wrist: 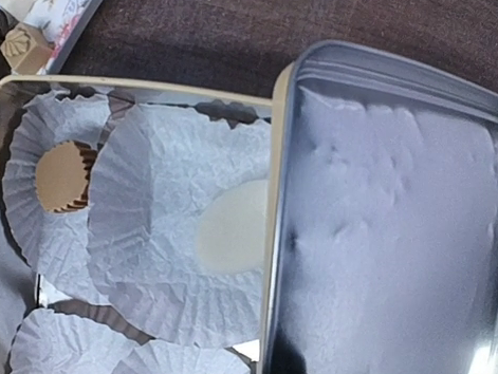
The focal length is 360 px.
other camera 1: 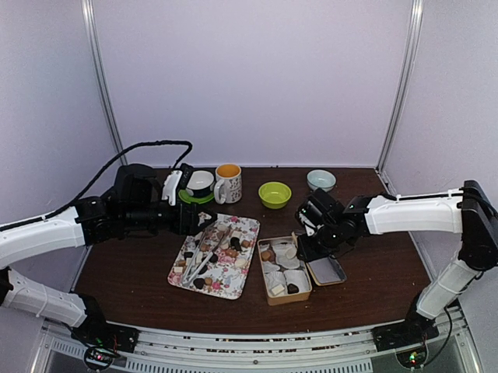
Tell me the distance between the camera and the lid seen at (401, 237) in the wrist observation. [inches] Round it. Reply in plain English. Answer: About 4 in from the camera.
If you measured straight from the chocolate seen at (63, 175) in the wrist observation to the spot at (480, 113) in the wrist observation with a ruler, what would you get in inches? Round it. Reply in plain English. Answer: They're about 6 in apart.
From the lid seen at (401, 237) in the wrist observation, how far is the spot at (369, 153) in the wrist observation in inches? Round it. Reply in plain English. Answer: Just about 1 in.
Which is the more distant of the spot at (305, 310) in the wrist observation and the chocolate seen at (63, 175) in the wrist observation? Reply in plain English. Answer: Looks like the chocolate seen at (63, 175) in the wrist observation.
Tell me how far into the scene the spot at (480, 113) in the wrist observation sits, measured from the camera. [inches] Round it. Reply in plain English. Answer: Approximately 4 in.
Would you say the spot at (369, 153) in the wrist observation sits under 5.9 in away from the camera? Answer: Yes.
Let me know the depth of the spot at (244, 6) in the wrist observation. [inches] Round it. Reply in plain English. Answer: It's roughly 6 in from the lens.
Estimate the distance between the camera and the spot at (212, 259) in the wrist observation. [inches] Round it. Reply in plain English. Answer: About 5 in.
